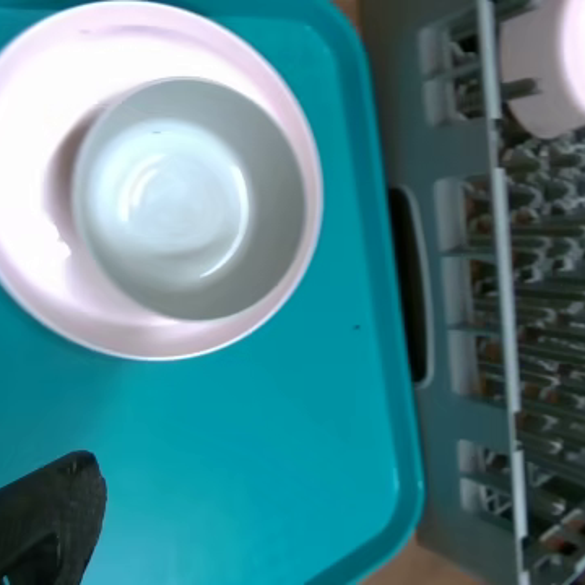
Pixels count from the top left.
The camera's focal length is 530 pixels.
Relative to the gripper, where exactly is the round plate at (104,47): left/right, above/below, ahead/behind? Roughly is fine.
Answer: Left: 129 millimetres / up: 67 millimetres / forward: 225 millimetres.
